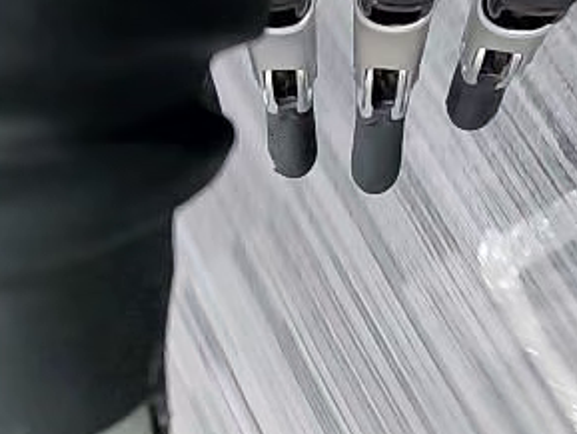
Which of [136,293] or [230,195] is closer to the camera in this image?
[136,293]

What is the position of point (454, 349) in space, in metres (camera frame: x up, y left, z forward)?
(-0.138, -0.174, 0.620)

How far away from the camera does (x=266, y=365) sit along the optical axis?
0.791 metres

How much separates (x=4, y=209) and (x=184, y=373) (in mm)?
886

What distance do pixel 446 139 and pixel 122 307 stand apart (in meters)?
0.575

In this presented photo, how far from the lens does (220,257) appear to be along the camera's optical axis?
32.34 inches

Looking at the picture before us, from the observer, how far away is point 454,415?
0.629 meters

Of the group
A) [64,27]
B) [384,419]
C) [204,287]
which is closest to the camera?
[64,27]

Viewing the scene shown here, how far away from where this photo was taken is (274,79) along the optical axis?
139 mm

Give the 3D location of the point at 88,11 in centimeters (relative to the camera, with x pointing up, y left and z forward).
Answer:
(1.5, 1.5, 4.5)

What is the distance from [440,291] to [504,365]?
95mm

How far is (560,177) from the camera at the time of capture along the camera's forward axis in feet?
1.749

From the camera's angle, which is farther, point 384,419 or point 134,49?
point 384,419

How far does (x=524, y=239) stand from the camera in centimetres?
56.0

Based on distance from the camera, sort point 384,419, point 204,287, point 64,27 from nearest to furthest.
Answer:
point 64,27
point 384,419
point 204,287

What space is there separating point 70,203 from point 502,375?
609mm

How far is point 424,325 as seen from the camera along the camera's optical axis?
2.093 feet

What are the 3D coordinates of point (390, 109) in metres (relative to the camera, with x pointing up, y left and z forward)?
(0.029, -0.028, 0.159)

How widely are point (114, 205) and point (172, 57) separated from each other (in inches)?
0.53

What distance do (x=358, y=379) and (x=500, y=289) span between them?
211mm

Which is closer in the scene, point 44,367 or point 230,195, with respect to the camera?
point 44,367

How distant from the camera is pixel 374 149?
17.2cm

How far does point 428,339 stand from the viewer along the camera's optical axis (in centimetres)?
63.8
